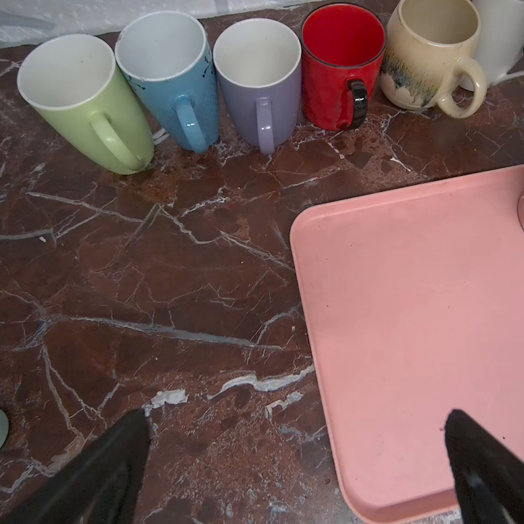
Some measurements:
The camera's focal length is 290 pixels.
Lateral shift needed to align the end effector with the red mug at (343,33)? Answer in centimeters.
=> Right 4.9 cm
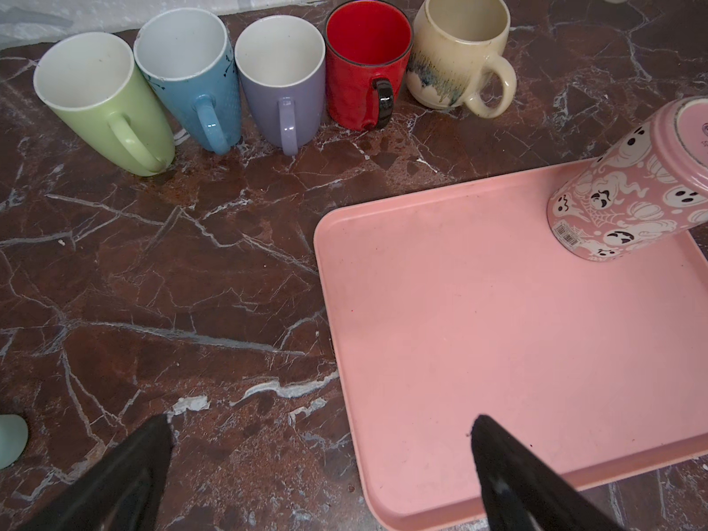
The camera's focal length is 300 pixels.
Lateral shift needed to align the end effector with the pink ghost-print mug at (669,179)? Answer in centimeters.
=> Right 24.9 cm
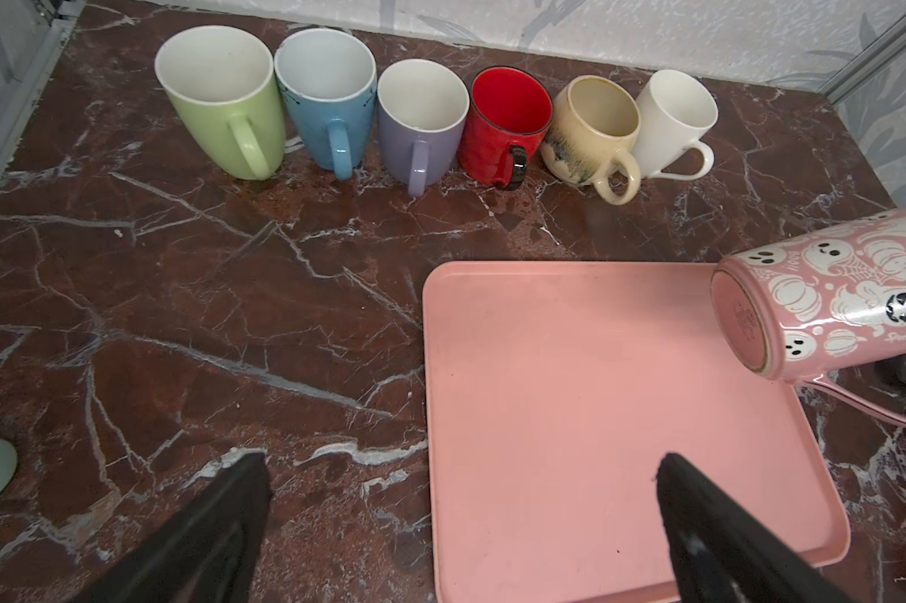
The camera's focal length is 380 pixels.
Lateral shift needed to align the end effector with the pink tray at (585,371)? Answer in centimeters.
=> Right 11.3 cm
